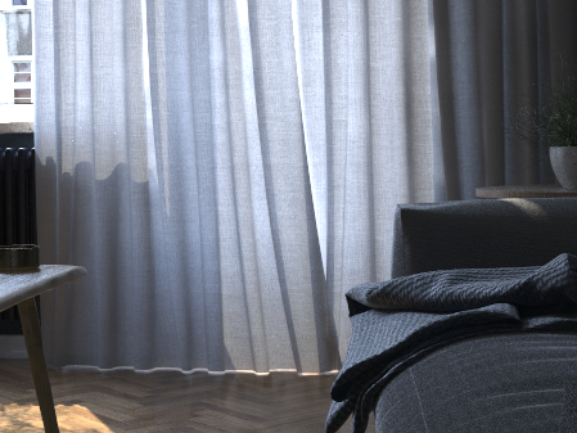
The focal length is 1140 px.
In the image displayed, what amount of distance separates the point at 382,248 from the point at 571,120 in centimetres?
93

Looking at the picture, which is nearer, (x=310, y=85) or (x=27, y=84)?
(x=310, y=85)

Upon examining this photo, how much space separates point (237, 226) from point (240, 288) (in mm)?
202

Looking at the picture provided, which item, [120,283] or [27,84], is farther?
[27,84]

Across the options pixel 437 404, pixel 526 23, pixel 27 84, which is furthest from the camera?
pixel 27 84

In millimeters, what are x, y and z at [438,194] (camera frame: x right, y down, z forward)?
(482, -73, 3749)

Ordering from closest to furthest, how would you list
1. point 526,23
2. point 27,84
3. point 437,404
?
1. point 437,404
2. point 526,23
3. point 27,84

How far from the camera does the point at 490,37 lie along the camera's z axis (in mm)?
3662

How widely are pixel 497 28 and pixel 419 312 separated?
1.69 meters

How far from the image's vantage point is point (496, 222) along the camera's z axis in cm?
257

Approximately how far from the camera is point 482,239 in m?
2.56

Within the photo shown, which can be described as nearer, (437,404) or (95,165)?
(437,404)

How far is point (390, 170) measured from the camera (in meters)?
3.72

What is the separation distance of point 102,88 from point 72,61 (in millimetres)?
137

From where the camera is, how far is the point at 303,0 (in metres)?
3.72

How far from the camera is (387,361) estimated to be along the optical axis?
6.49 ft

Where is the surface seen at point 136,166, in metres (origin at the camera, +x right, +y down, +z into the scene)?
(-0.50, -0.16, 3.74)

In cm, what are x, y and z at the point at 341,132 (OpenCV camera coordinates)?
(17, -27, 371)

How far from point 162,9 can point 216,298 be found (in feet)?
3.17

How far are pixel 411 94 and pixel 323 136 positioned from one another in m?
0.32

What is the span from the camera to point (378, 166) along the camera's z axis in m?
3.71

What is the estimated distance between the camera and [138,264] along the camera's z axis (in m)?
3.76

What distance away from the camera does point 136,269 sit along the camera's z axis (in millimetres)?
3758
